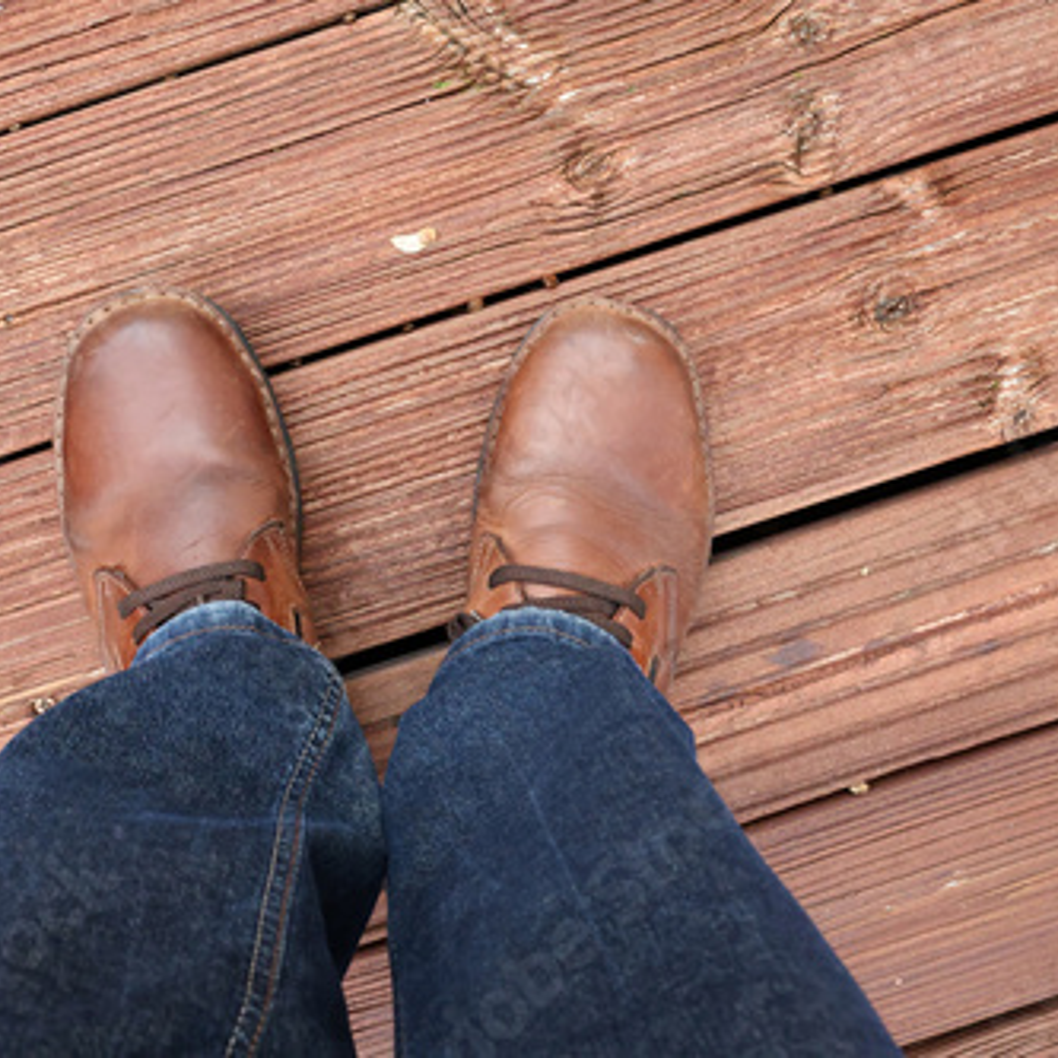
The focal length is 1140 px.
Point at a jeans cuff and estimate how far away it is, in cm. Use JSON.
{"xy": [214, 627], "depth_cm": 51.9}
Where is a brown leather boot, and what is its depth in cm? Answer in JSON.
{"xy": [598, 481], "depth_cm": 58.3}
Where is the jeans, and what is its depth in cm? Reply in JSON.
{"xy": [290, 862], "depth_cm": 42.0}
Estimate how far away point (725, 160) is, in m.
0.566
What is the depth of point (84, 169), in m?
0.567
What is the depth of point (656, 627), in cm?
56.1
